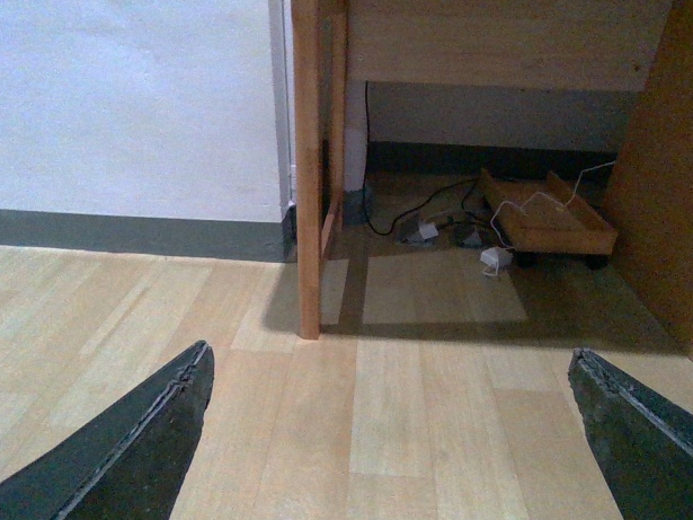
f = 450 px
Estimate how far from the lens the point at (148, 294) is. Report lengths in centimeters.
99.4
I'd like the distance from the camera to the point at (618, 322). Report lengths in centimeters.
94.5
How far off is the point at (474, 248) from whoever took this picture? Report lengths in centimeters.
119.6
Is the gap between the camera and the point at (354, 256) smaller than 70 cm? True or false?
false
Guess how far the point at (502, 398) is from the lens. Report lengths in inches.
29.8
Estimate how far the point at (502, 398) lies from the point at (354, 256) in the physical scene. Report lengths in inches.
20.4
